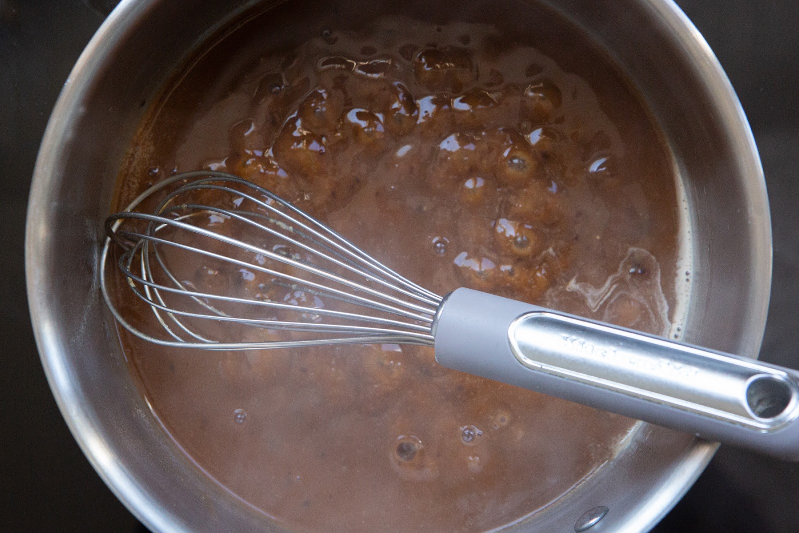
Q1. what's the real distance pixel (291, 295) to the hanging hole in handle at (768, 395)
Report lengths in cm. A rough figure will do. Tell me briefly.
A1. Best guess: 16 cm.

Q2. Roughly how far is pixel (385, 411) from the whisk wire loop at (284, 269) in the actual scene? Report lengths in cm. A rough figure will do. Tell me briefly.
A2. roughly 6 cm

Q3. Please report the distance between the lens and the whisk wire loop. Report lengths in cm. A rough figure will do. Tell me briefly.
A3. Somewhere near 33 cm.

